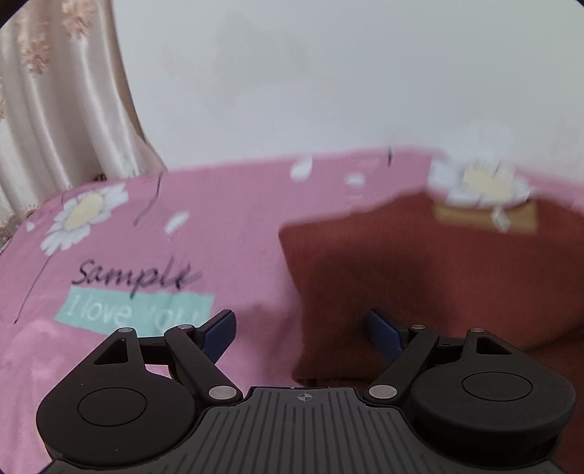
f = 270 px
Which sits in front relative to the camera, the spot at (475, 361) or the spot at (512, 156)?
the spot at (475, 361)
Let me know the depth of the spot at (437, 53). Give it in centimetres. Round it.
24 cm
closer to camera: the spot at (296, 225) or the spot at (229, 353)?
the spot at (229, 353)
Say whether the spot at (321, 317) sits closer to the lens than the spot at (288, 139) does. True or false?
true
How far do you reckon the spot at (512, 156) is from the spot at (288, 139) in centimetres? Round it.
35 cm
